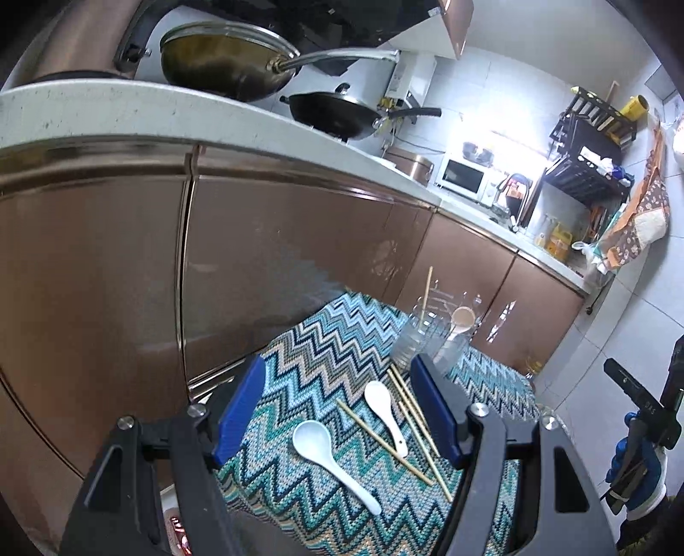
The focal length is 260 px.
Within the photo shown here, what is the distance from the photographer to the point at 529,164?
1.25 meters

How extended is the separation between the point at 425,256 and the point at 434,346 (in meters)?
0.87

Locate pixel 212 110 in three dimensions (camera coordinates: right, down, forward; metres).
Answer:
(-0.114, -0.161, 0.178)

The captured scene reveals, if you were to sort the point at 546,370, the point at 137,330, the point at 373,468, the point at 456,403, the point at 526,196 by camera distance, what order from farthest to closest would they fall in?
the point at 526,196 > the point at 546,370 > the point at 373,468 > the point at 137,330 > the point at 456,403

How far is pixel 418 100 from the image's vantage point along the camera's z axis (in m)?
1.32

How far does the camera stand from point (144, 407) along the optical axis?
0.27 meters

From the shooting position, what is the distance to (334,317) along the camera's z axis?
0.56 metres

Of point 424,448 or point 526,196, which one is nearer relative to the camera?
point 424,448

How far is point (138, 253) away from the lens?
7.71 inches

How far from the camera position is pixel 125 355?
0.22m

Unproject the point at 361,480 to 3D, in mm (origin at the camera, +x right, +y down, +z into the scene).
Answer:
(28, 234, 255)

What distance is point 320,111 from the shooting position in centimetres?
62.9

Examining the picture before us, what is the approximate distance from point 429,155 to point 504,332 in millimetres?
1244

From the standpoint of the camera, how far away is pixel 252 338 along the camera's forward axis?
1.428 ft

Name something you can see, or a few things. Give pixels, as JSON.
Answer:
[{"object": "brownish spoon", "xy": [460, 322]}]

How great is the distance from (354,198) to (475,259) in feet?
2.90

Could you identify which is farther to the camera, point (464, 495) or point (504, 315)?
point (504, 315)

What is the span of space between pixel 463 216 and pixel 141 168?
122.6 centimetres
